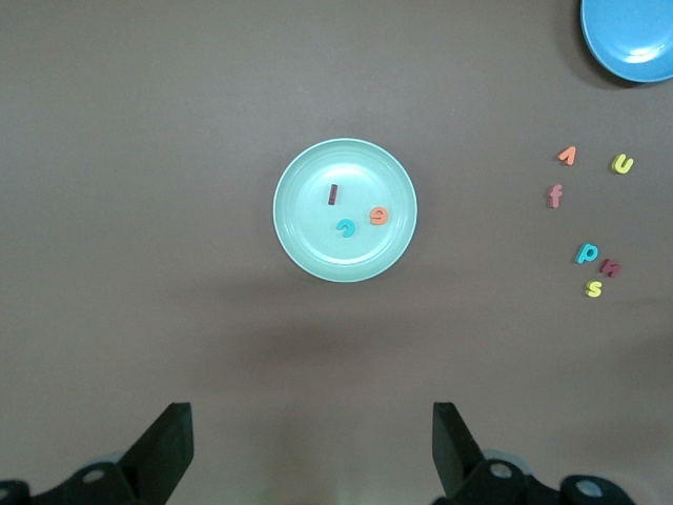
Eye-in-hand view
What's the distance from my viewpoint to the point at (519, 138)?
Answer:
From the viewpoint of this photo, the point at (519, 138) is 0.577 m away.
What's the distance from my viewpoint to the point at (535, 255)?
Answer:
From the viewpoint of this photo, the point at (535, 255) is 0.609 m away.
What's the distance from my viewpoint to the point at (58, 53)?
Answer:
From the viewpoint of this photo, the point at (58, 53) is 0.530 m away.
What's the distance from my viewpoint to the point at (421, 451)?
Answer:
From the viewpoint of this photo, the point at (421, 451) is 0.660 m away.
